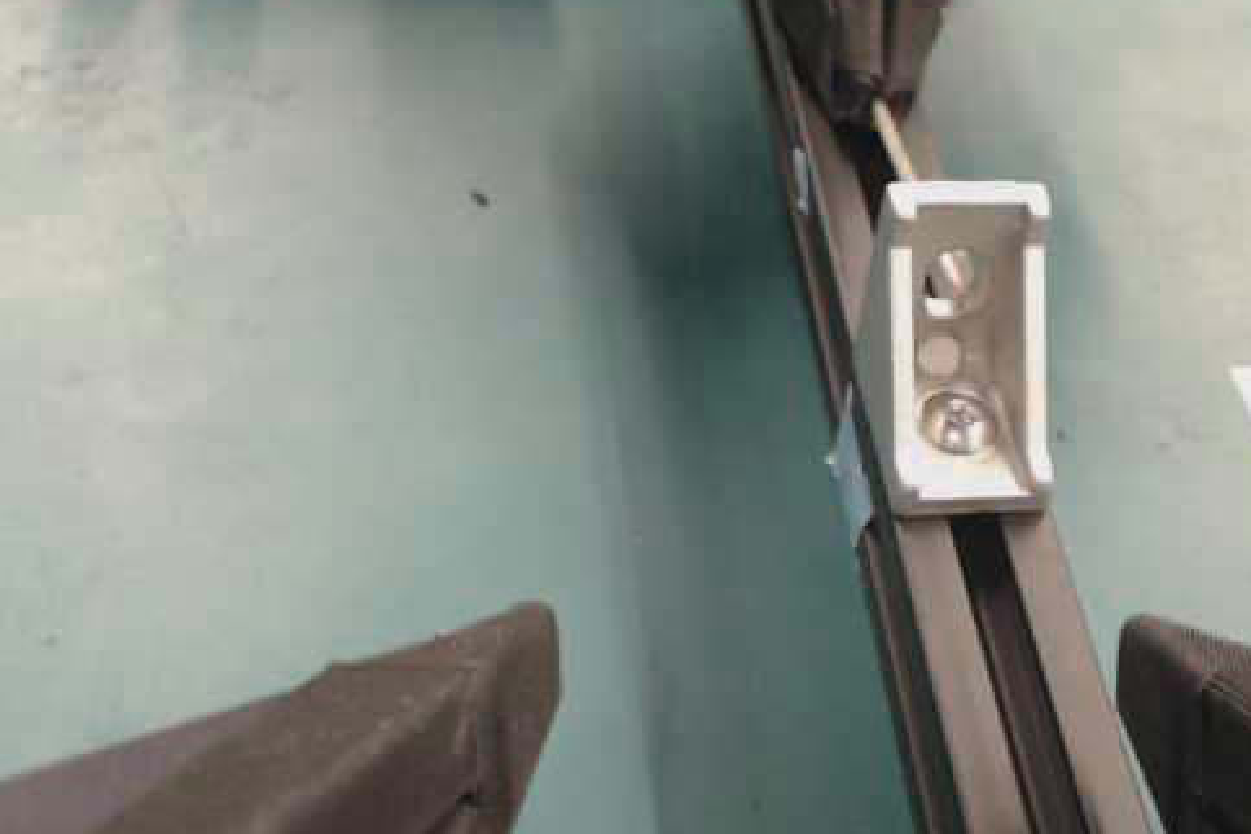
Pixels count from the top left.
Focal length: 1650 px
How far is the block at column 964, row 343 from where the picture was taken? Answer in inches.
It's about 7.9 inches away.
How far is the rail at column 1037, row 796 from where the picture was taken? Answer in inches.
It's about 6.8 inches away.
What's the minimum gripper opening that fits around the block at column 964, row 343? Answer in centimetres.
2.3 centimetres or so.
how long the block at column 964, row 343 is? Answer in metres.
Best guess, 0.037 metres.
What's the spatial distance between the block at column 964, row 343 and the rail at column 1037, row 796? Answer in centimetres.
Roughly 5.8 centimetres in a straight line.
